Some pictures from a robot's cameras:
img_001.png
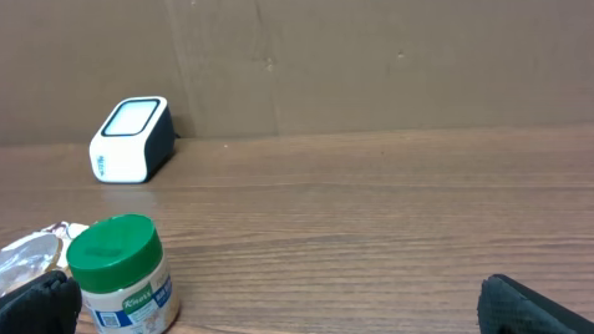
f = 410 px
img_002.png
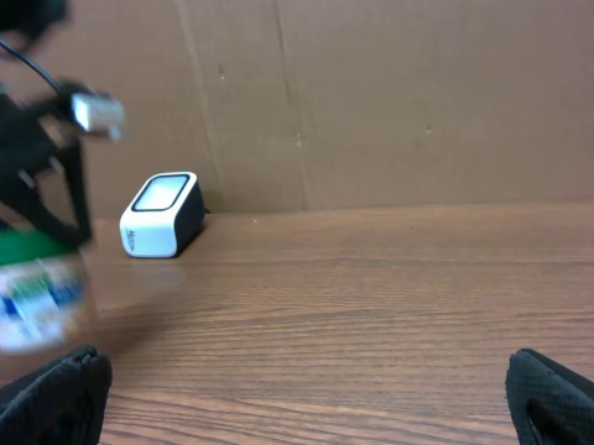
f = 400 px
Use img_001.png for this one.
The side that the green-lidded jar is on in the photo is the left.
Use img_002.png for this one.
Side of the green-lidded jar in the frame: left.
